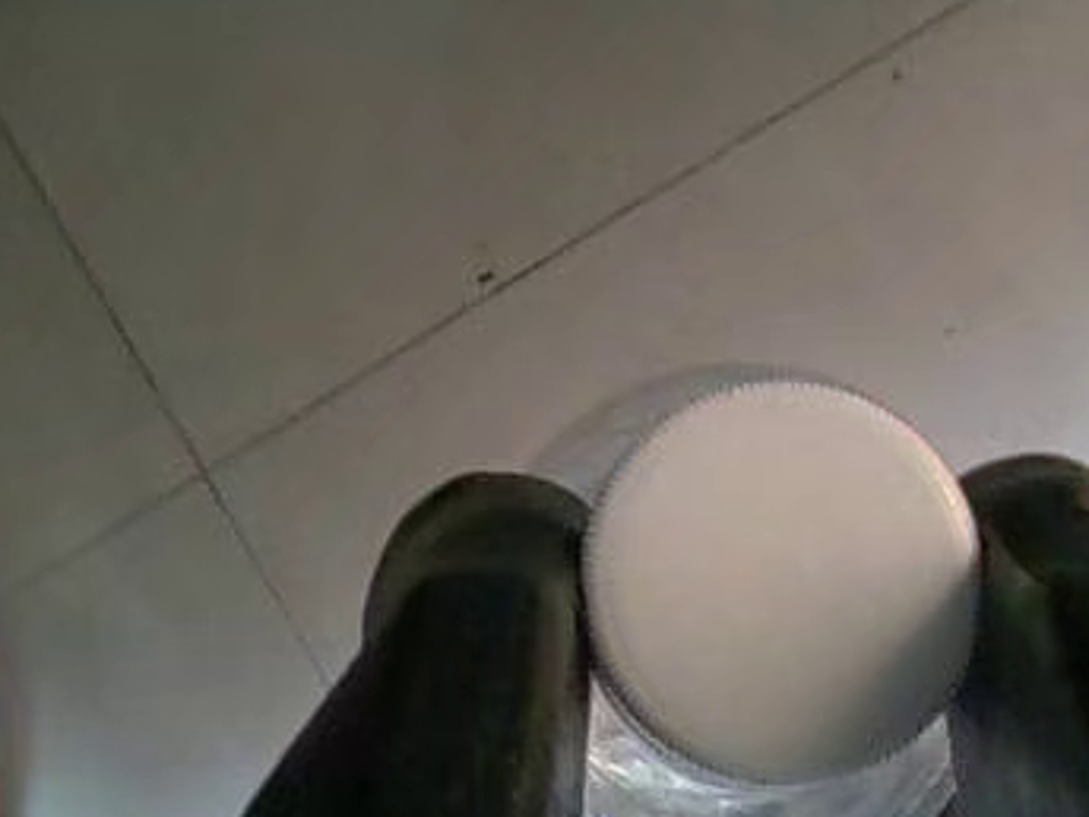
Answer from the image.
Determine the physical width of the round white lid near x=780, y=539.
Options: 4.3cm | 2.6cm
2.6cm
